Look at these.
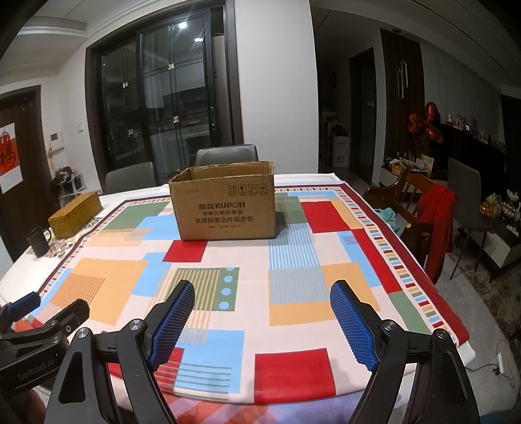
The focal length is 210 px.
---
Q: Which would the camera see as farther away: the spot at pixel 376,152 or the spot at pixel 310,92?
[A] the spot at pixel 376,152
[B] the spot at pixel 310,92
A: A
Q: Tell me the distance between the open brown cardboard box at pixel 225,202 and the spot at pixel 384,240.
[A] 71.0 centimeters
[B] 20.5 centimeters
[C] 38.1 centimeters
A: C
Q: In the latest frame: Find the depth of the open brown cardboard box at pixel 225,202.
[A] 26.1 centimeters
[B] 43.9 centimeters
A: B
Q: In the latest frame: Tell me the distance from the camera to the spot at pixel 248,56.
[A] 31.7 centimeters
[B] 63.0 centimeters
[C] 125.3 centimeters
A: C
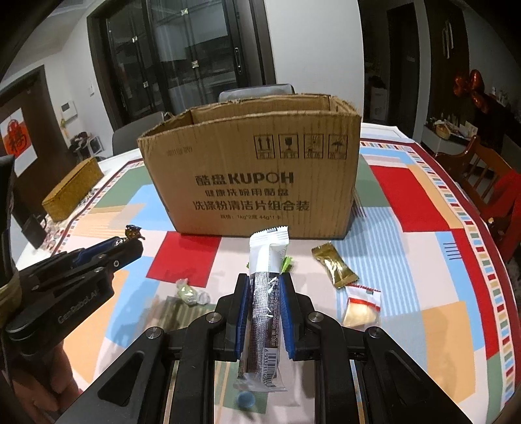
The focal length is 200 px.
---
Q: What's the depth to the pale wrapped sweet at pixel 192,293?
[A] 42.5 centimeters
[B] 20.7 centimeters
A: B
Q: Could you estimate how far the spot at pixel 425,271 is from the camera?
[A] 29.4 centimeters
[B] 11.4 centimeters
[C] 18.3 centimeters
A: C
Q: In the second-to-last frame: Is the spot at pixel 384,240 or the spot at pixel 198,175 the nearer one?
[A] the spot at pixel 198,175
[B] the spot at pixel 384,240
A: B
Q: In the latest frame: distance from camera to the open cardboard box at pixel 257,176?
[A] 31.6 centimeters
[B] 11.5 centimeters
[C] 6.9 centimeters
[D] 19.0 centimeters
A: D
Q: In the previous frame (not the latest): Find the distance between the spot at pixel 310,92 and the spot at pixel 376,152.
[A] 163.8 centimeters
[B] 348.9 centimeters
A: A
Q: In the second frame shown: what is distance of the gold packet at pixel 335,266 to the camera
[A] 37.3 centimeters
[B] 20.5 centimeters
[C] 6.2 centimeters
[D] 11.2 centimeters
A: B
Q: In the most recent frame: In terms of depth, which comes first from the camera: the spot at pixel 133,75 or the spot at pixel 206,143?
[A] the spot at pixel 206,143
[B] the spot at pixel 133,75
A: A
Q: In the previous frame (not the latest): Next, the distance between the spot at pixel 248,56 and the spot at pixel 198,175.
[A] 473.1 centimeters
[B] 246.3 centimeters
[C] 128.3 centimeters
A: C
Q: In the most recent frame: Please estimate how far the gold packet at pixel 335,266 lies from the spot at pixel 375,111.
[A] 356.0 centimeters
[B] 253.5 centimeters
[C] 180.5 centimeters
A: A
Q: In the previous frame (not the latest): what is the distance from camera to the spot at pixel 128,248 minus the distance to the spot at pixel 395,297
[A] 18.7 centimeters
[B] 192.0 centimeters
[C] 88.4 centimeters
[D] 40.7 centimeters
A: A
